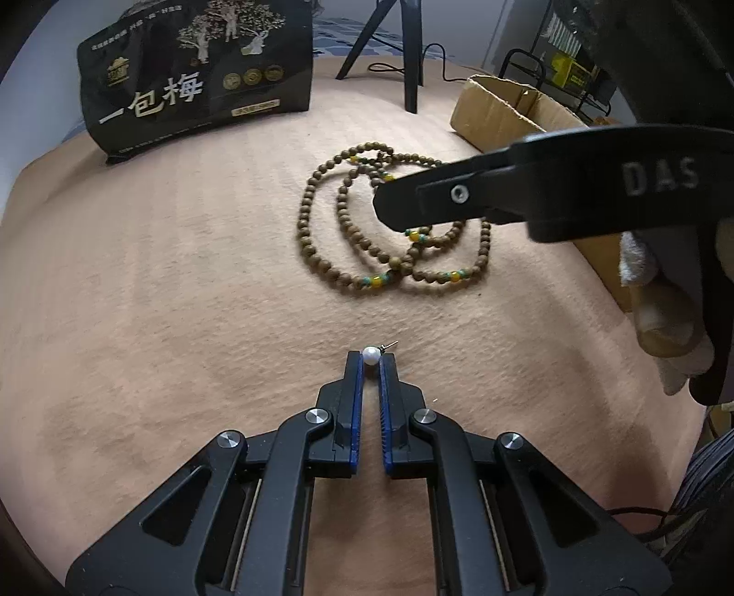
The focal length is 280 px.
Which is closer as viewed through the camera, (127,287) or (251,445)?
(251,445)

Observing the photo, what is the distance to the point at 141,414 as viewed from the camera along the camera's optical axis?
0.296ft

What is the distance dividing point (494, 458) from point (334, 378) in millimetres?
74

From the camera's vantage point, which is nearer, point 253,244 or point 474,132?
point 253,244

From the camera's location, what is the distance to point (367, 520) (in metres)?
0.088

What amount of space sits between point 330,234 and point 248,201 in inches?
2.35

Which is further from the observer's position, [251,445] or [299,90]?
[299,90]

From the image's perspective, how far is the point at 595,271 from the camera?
0.179 m

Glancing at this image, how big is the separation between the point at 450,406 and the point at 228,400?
0.098m

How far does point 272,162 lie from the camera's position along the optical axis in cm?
18.3

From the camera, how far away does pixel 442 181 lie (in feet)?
0.249

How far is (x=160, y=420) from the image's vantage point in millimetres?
92

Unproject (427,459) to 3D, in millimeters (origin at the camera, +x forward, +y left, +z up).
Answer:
(65, -16, -46)

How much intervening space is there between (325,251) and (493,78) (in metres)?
0.262

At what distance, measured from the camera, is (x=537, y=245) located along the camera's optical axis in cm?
17.9

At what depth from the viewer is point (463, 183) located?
0.070 m

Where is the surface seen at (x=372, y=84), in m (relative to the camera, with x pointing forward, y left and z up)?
(0.300, -0.006, 0.269)
